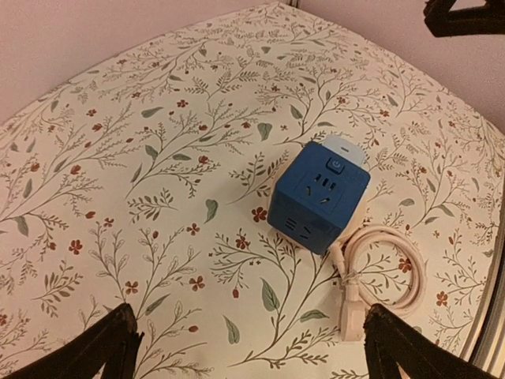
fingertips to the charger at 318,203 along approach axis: 10.0cm
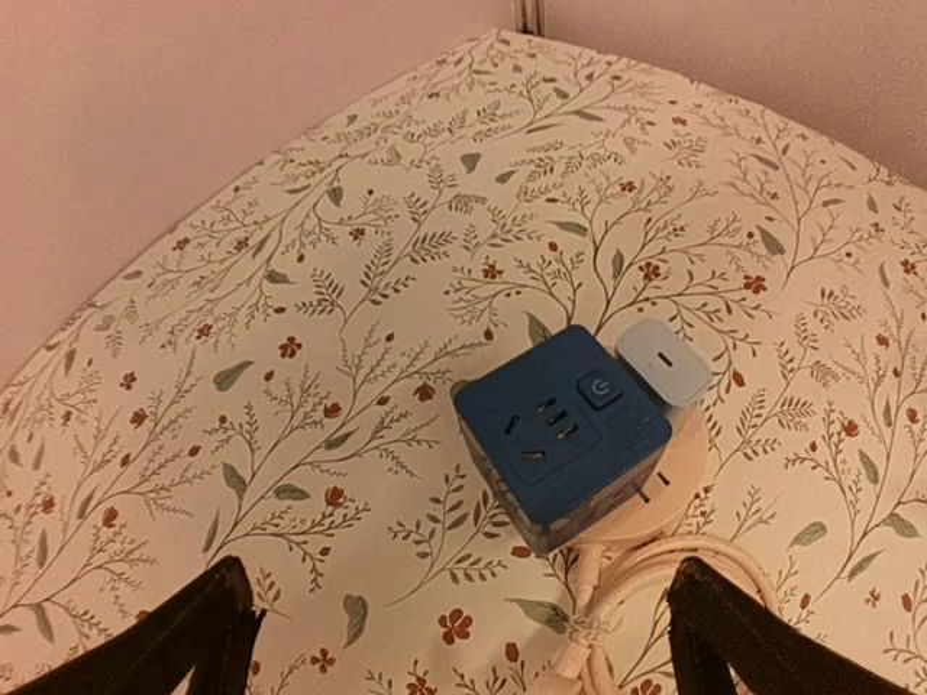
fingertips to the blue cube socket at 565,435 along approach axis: 7.3cm
